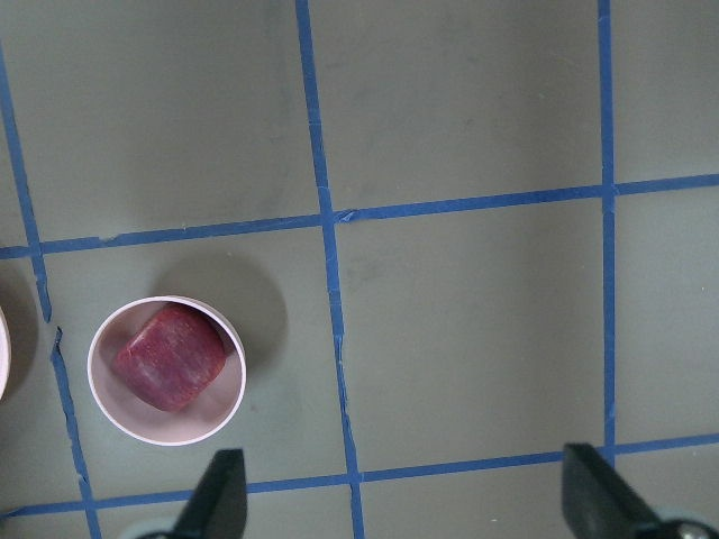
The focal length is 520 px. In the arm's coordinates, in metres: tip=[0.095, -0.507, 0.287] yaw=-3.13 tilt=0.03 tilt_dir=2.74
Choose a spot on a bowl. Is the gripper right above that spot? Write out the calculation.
Bowl: pixel (183, 427)
Spot straight below the gripper: (368, 301)
Gap right in the image ≈ -0.149 m
Gap up in the image ≈ -0.092 m
Image right, in the arm's axes = (cos(yaw), sin(yaw)) = (cos(-3.13), sin(-3.13)) = (-1.000, -0.012)
Image up, in the arm's axes = (-sin(yaw), cos(yaw)) = (0.012, -1.000)
Move = gap right * image right + gap up * image up = -0.149 * (-1.000, -0.012) + (-0.092) * (0.012, -1.000) = (0.148, 0.094) m
Target = tip + move = (0.095, -0.507) + (0.148, 0.094) = (0.243, -0.413) m
Length of the move = sqrt(0.148^2 + 0.094^2) = 0.175 m
Lined up (within 0.02 m)? 0.175 >= 0.02, so no
